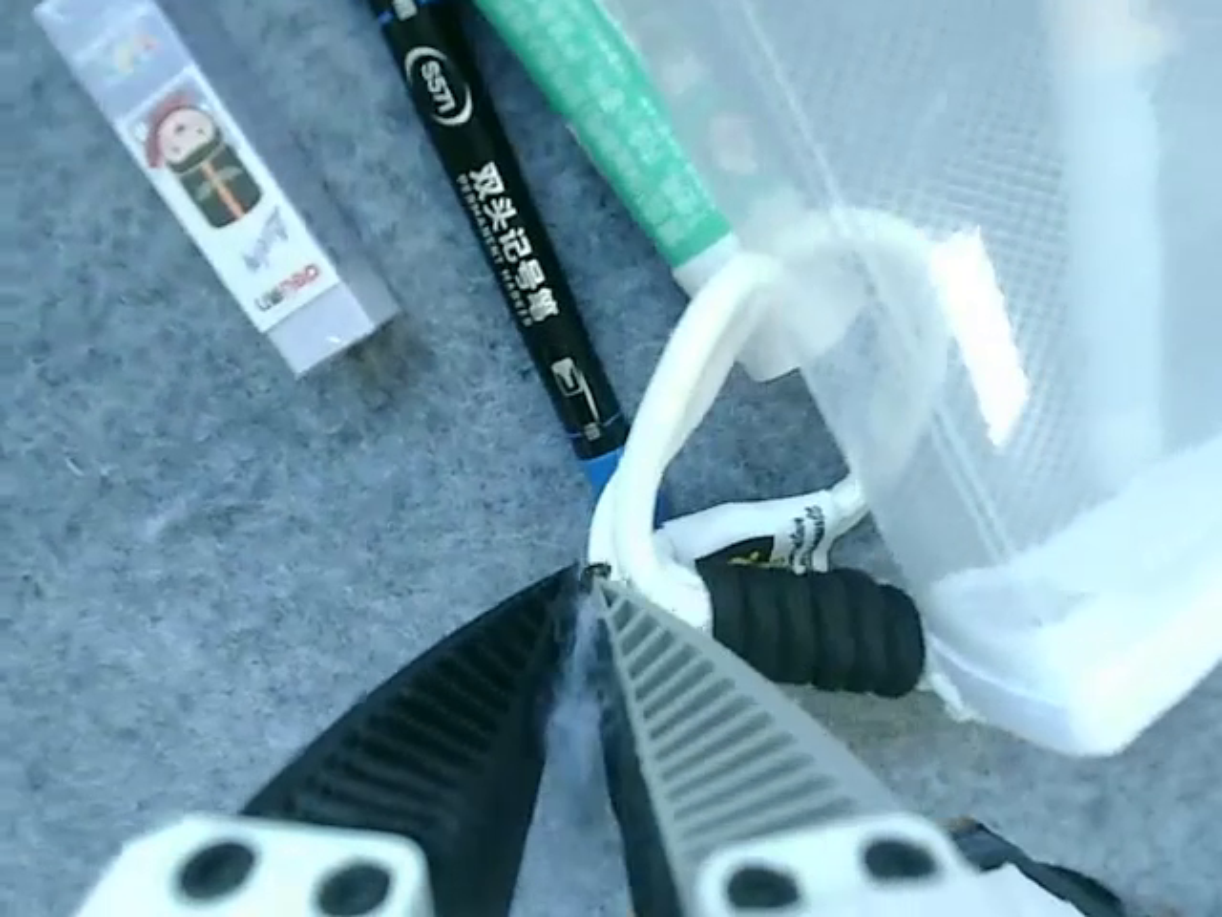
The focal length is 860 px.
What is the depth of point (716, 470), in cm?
15.0
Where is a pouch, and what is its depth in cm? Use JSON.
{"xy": [1032, 365], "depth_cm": 13.9}
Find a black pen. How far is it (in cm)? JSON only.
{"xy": [501, 213], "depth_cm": 13.1}
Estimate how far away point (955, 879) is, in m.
0.072
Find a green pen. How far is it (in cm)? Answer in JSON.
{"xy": [611, 115], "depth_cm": 11.9}
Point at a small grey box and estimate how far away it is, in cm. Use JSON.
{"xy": [212, 172], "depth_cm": 12.6}
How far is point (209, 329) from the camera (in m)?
0.147
